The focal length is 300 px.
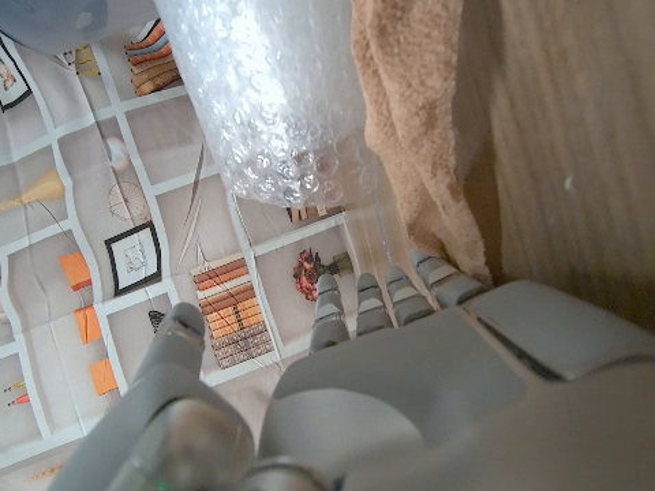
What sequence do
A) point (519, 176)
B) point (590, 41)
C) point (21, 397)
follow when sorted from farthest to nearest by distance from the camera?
point (21, 397) → point (519, 176) → point (590, 41)

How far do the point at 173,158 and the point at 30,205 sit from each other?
0.287 m

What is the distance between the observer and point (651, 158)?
64 mm

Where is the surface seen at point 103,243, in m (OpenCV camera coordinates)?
(-0.434, -0.003, 0.581)

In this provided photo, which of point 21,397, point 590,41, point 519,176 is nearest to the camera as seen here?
point 590,41

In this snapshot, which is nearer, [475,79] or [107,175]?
[475,79]

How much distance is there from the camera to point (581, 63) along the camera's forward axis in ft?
0.240

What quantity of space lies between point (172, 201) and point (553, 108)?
62.4cm

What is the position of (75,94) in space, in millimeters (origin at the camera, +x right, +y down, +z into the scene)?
(-474, -260, 570)

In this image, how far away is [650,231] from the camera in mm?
67

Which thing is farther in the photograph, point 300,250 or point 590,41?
point 300,250

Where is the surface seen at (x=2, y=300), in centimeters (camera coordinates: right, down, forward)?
(-62.1, 9.7, 56.7)

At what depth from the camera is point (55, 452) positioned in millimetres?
554

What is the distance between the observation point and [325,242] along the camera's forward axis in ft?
1.954

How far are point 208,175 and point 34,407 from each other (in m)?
0.520

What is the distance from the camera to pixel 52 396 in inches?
22.14

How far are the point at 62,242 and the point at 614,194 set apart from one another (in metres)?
0.760

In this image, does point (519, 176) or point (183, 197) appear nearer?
point (519, 176)

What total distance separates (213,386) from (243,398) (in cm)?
6.1

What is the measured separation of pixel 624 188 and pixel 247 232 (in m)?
0.563

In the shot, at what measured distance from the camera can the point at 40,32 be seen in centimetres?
23.8

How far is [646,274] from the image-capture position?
70 millimetres

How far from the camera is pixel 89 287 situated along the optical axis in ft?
1.894
